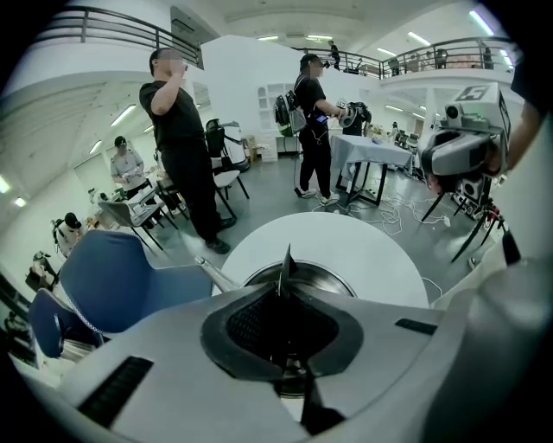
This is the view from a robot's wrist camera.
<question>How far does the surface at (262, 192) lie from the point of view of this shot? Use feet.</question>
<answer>roughly 6.8 feet</answer>
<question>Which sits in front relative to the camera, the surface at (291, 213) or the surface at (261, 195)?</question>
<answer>the surface at (291, 213)</answer>
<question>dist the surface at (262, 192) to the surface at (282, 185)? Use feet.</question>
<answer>roughly 1.2 feet</answer>
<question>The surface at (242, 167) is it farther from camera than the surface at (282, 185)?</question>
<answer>yes</answer>
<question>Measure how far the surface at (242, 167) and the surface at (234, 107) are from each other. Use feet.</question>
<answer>roughly 6.3 feet</answer>
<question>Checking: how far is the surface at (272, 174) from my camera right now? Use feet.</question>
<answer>roughly 8.7 feet</answer>
